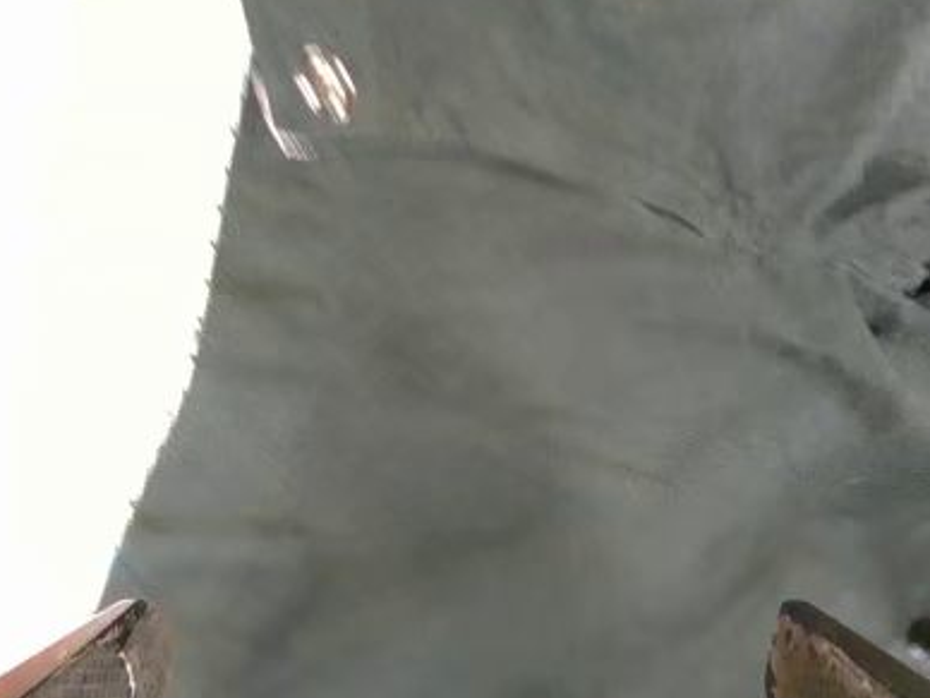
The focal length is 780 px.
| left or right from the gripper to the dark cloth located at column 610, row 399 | Right. |
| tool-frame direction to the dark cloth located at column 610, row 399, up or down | Down. |
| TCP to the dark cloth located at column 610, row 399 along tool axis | 187 mm. |
